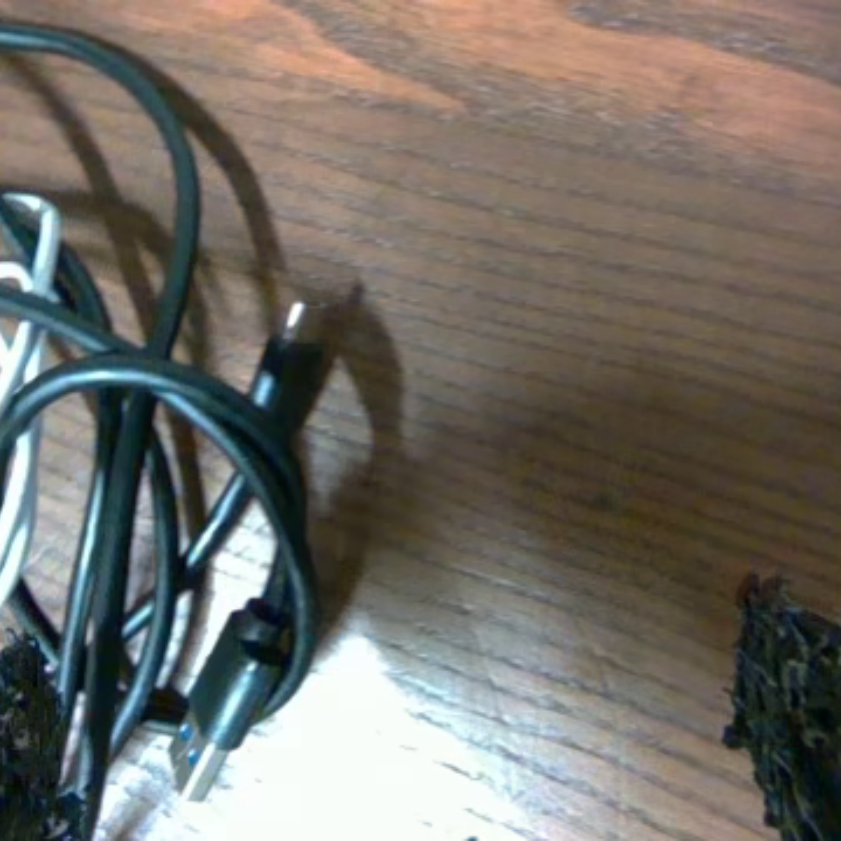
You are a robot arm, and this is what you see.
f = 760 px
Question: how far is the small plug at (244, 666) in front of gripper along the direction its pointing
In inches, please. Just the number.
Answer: 0.8

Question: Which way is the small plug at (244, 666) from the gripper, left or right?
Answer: left

